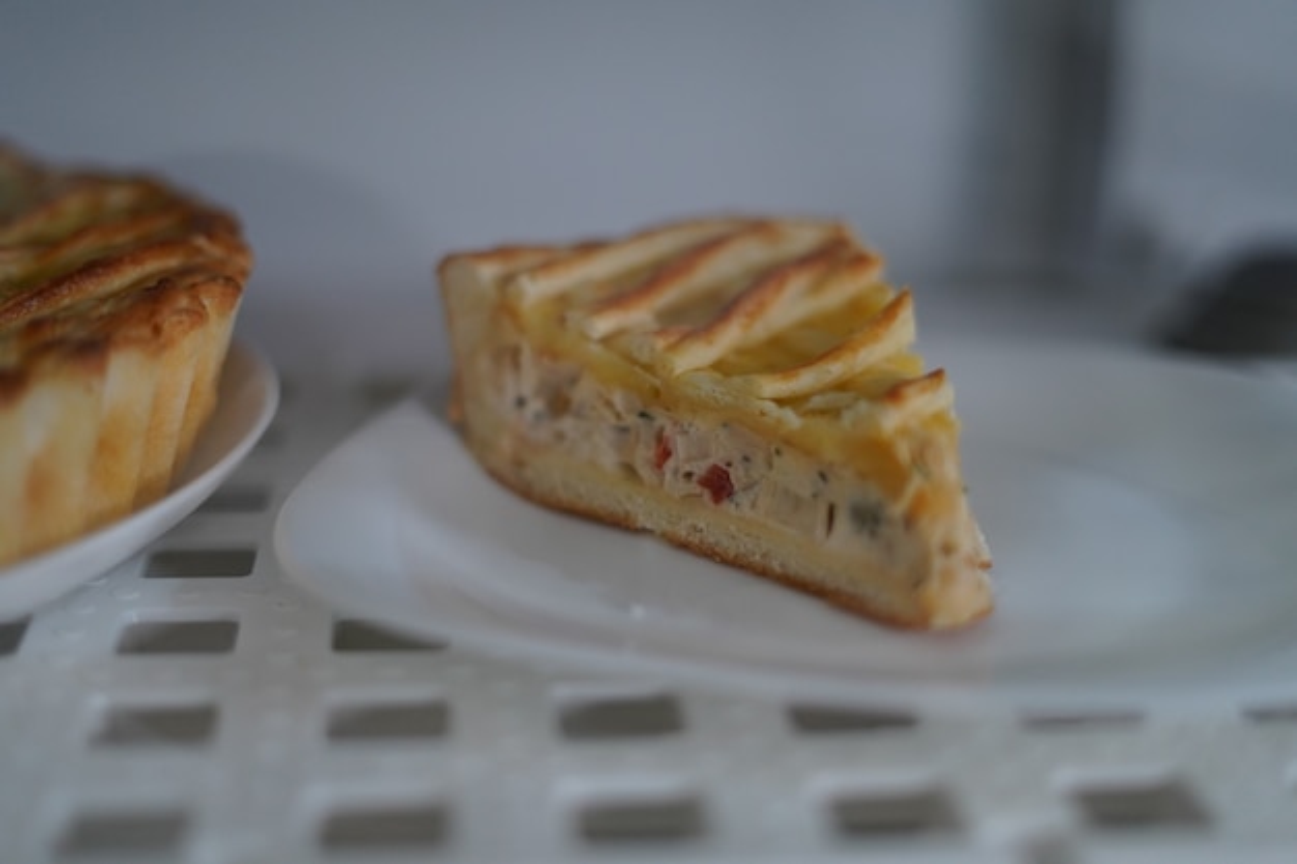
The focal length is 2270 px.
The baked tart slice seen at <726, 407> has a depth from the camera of 38 cm.
